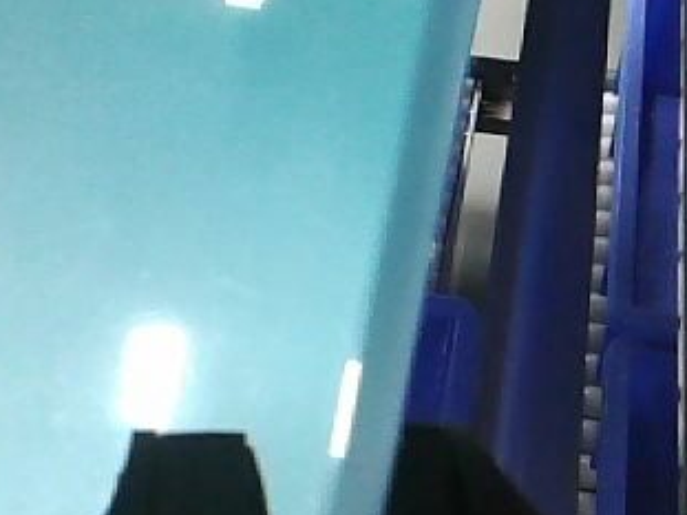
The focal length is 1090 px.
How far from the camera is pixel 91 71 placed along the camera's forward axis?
0.21m

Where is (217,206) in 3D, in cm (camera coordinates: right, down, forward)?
(-2.4, -1.0, 21.1)

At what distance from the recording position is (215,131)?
0.701 feet

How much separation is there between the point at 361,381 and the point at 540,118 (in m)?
0.38

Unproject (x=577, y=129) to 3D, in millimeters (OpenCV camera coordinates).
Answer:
(98, -54, 462)

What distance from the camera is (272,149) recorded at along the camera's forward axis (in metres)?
0.21

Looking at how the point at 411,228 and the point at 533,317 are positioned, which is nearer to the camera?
the point at 411,228

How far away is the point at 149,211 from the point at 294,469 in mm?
57

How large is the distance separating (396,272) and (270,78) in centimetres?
11.4

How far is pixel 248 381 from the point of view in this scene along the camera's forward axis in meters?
0.21

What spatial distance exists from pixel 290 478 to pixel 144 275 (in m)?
0.05

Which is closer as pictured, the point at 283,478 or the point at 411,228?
the point at 411,228

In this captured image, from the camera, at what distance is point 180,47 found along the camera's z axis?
0.22 meters

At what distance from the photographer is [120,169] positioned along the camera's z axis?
0.688ft

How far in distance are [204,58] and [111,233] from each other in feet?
0.13

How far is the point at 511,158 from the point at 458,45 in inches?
13.23

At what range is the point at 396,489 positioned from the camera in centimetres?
10.2

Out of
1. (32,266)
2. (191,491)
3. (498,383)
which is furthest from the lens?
(498,383)

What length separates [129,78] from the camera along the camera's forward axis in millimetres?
215

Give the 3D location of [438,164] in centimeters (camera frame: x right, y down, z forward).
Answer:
(1.0, -1.0, 12.1)

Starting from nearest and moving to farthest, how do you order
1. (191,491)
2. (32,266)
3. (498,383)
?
(191,491) < (32,266) < (498,383)

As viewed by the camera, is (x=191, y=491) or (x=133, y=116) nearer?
(x=191, y=491)

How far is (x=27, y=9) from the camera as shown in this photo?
21.7 cm
